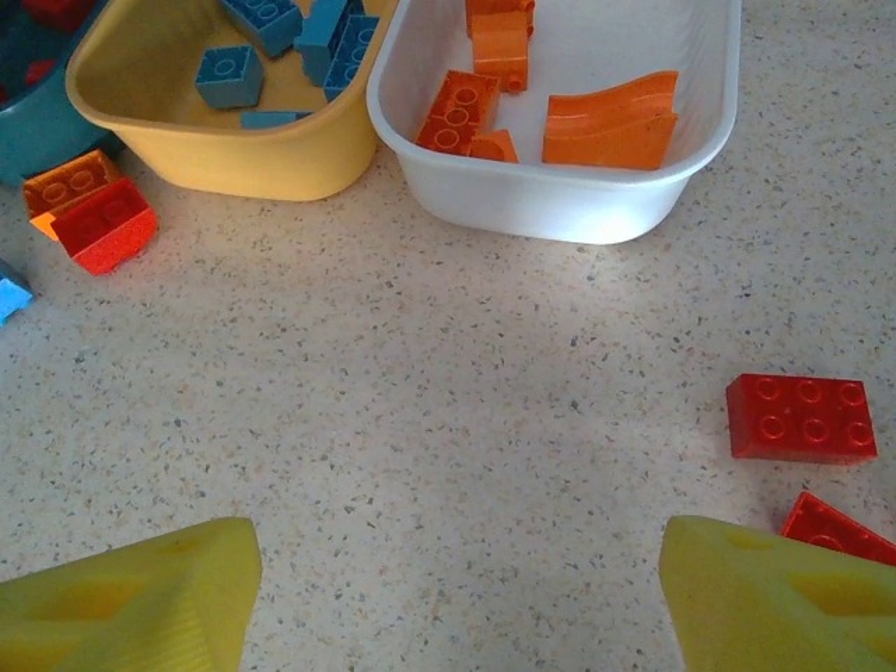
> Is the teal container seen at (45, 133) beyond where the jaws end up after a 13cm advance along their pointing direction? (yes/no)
Yes
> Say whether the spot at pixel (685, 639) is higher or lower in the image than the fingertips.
In the image, the spot at pixel (685, 639) appears lower than the fingertips.
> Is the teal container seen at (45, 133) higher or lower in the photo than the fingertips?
In the photo, the teal container seen at (45, 133) appears higher than the fingertips.
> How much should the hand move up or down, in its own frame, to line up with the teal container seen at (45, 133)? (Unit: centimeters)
For the arm to point straight at the teal container seen at (45, 133), its up/down shift in the tool frame is 4.3cm up.
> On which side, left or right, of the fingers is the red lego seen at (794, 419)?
I'd say right.
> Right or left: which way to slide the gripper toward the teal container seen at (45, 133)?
Hmm, left.
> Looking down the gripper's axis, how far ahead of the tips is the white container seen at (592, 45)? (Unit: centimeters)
31.9cm in the pointing direction.
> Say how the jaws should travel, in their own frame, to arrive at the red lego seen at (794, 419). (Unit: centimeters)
The hand-frame displacement from the fingertips to the red lego seen at (794, 419) is 13.5cm to the right, 5.1cm down and 11.3cm forward.
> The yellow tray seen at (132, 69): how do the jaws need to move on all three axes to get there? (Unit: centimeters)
18.7cm to the left, 7.5cm up and 28.2cm forward in the hand's frame.
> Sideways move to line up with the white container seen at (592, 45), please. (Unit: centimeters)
That's 8.6cm to the right.
